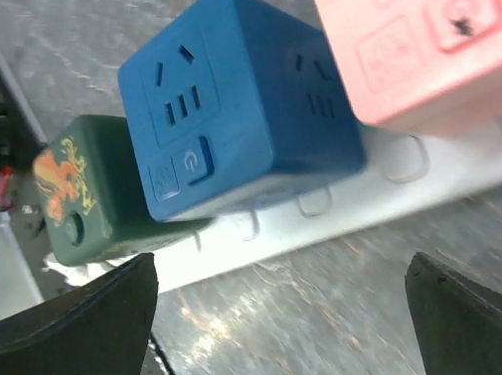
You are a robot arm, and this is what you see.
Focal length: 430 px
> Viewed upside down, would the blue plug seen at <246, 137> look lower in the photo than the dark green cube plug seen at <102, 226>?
yes
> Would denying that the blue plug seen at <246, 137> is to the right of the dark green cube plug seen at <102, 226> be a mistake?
yes
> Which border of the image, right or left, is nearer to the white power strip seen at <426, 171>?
right
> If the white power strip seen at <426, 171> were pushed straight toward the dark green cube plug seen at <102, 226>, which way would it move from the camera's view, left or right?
left
